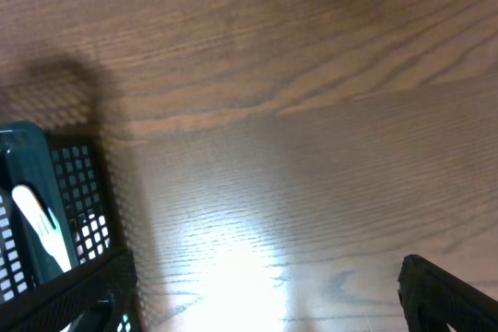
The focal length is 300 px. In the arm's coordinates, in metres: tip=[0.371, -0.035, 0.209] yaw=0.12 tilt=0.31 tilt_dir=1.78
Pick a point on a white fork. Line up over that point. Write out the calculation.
White fork: at (49, 233)
Where the gripper would land: (271, 173)
Gap right in the image ≈ -0.235 m
Gap up in the image ≈ -0.066 m
Image right, in the arm's axes = (cos(yaw), sin(yaw)) = (cos(0.12), sin(0.12)) = (0.993, 0.120)
Image up, in the arm's axes = (-sin(yaw), cos(yaw)) = (-0.120, 0.993)
Move = gap right × image right + gap up × image up = -0.235 × (0.993, 0.120) + (-0.066) × (-0.120, 0.993) = (-0.225, -0.094) m
New position = tip + move = (0.371, -0.035) + (-0.225, -0.094) = (0.146, -0.129) m
Length of the move = √((-0.225)² + (-0.094)²) = 0.244 m
Lined up before moving (within 0.02 m)? 0.244 ≥ 0.02, so no
